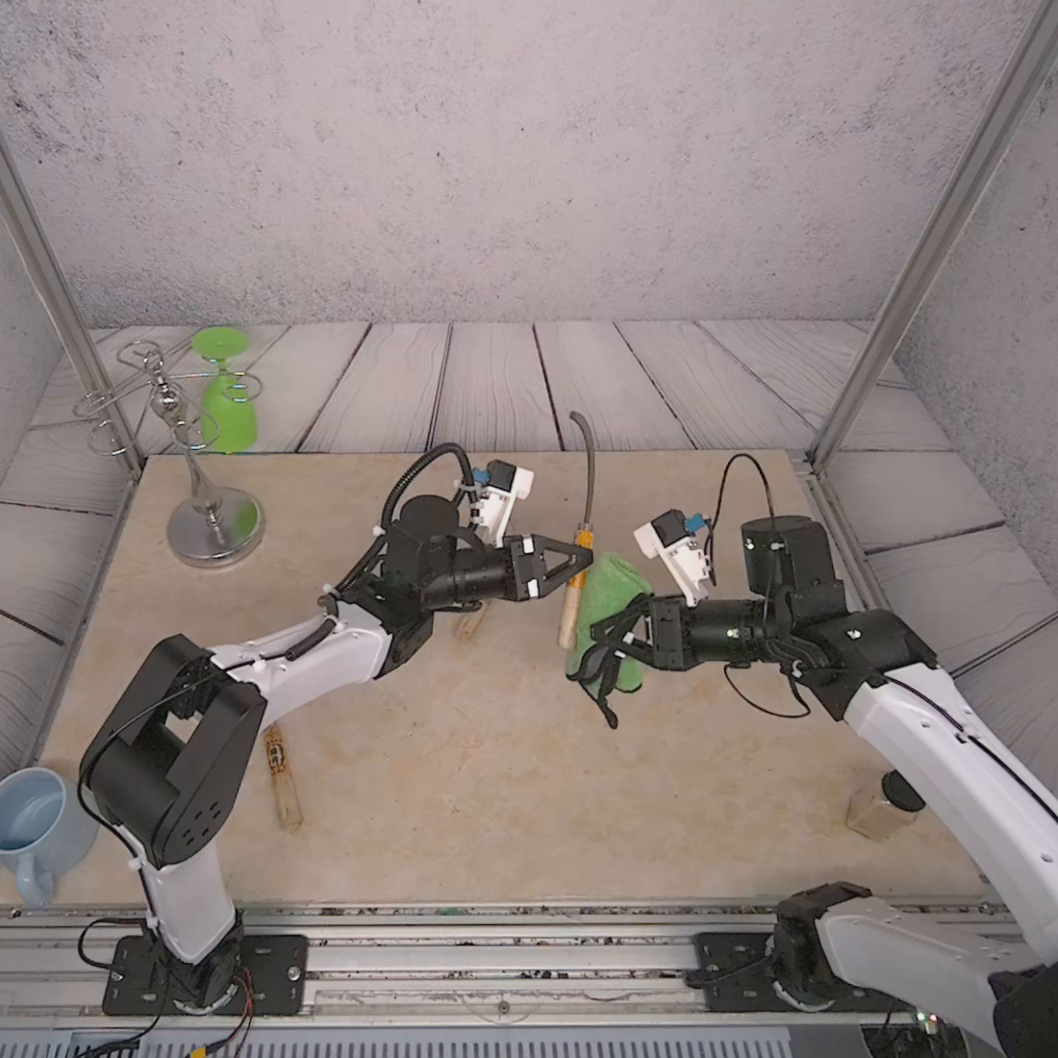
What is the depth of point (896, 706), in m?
0.50
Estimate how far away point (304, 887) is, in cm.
81.1
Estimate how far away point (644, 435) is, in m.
1.25
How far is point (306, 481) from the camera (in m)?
1.21
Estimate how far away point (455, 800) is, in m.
0.87
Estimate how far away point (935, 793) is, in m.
0.48
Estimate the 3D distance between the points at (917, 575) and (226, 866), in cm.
100.6
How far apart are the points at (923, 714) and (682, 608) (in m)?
0.20
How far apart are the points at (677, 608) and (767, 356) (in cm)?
65.1
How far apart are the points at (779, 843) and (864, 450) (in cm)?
65.2
